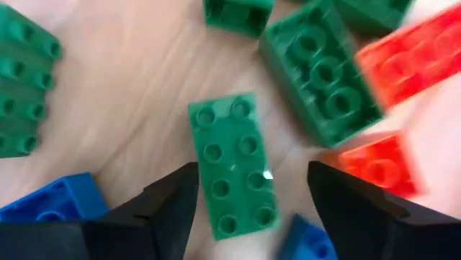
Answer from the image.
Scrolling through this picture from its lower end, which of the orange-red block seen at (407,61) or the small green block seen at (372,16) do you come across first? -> The orange-red block
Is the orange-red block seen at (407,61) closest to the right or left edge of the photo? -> Right
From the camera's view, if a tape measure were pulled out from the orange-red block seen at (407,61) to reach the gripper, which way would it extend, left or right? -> Left
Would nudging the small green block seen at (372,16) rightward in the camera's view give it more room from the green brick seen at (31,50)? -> Yes
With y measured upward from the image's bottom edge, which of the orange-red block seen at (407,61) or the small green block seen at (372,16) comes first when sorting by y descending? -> The small green block
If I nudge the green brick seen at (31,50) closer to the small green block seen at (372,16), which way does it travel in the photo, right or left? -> Right
